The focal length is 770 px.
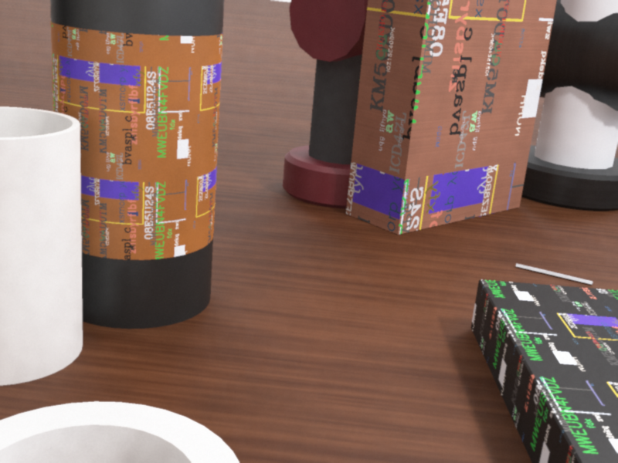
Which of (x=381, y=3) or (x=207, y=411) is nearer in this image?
(x=207, y=411)

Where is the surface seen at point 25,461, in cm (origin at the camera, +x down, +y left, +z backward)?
(8.3, 10.2, -27.7)

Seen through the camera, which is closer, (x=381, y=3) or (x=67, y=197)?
(x=67, y=197)

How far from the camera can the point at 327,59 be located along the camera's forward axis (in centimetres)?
62.7

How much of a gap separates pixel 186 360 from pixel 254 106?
763 mm

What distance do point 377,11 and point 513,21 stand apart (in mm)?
118

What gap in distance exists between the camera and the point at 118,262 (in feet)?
1.313

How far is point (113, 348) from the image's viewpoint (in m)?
0.391

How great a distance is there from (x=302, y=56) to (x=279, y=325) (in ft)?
4.738

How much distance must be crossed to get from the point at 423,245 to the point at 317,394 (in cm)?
24.5

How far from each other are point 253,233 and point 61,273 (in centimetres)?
23.7

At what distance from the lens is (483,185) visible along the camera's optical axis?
65.9cm

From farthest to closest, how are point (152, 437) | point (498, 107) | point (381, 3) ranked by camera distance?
point (498, 107) → point (381, 3) → point (152, 437)

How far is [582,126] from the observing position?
0.716m

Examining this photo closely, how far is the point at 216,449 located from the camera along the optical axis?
10.90 inches

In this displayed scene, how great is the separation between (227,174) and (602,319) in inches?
16.57

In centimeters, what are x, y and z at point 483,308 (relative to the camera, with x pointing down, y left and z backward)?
(4.2, -9.7, -42.3)

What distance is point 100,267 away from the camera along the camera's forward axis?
40.2cm

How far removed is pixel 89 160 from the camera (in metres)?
0.385

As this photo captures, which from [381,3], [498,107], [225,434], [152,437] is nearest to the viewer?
[152,437]

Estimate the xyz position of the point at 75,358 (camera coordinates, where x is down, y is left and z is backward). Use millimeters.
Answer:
(63, 115, -377)

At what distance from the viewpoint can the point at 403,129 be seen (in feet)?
1.904
